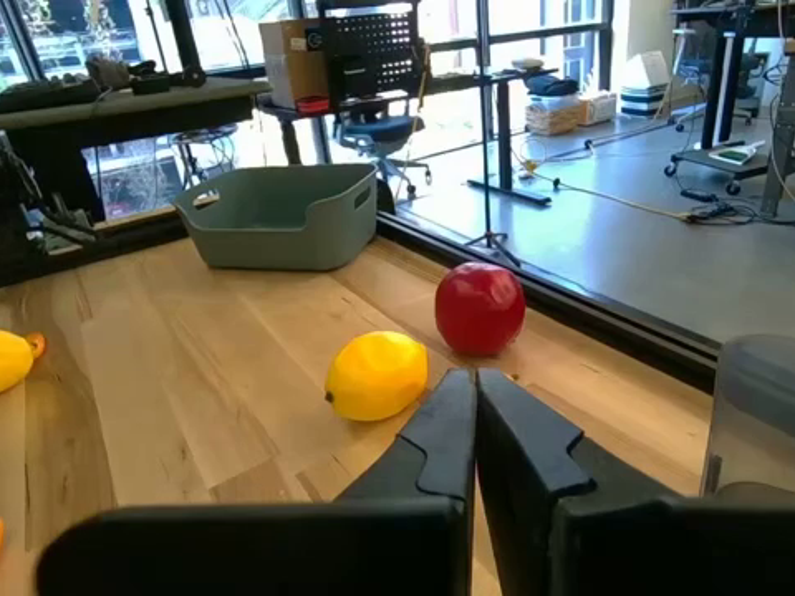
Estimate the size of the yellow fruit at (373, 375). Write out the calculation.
True size ~ 5.9 cm
Opposite edges: (328, 375), (426, 375)
Size in pixels = 426 - 328 = 98 px
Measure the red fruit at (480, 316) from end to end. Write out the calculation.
True size ~ 6.5 cm
Opposite edges: (480, 264), (480, 355)
Size in pixels = 355 - 264 = 91 px
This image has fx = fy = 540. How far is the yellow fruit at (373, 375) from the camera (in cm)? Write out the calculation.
Distance from the camera = focal length * true size / size in pixels = 540 * 5.9 / 98 = 32.5 cm
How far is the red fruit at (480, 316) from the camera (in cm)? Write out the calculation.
Distance from the camera = focal length * true size / size in pixels = 540 * 6.5 / 91 = 38.6 cm
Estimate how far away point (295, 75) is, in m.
2.354
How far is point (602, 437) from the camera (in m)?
0.308
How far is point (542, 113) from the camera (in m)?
4.595
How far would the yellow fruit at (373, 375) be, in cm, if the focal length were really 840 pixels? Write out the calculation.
Distance from the camera = focal length * true size / size in pixels = 840 * 5.9 / 98 = 50.6 cm
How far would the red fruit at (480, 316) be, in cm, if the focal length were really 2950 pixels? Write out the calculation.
Distance from the camera = focal length * true size / size in pixels = 2950 * 6.5 / 91 = 210.7 cm
